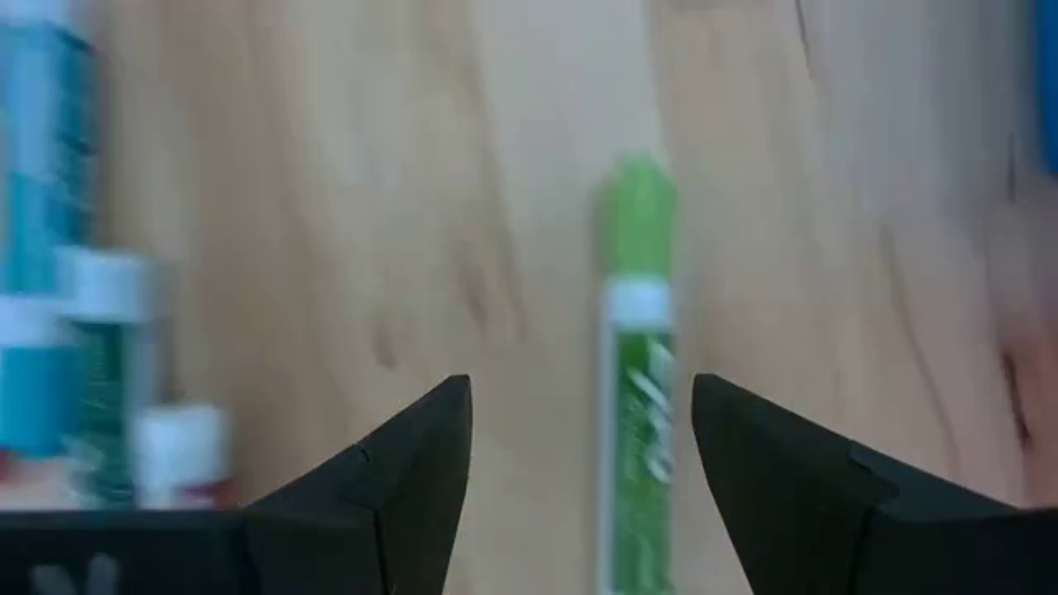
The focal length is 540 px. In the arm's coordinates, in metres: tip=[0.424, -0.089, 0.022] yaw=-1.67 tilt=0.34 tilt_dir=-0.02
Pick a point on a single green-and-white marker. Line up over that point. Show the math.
Single green-and-white marker: at (640, 384)
Going straight down, the gripper lands at: (574, 367)
Gap right in the picture: about 0.014 m
Gap up in the picture: about -0.002 m
Picture right, in the arm's axes = (cos(yaw), sin(yaw)) = (cos(-1.67), sin(-1.67)) = (-0.099, -0.995)
Picture up, in the arm's axes = (-sin(yaw), cos(yaw)) = (0.995, -0.099)
Move = gap right * picture right + gap up * picture up = 0.014 * (-0.099, -0.995) + (-0.002) * (0.995, -0.099) = (-0.003, -0.014) m
Target = tip + move = (0.424, -0.089) + (-0.003, -0.014) = (0.421, -0.103) m
Distance to move = sqrt((-0.003)^2 + (-0.014)^2) = 0.014 m
Lined up before the move (within 0.02 m)? 0.014 < 0.02, so yes
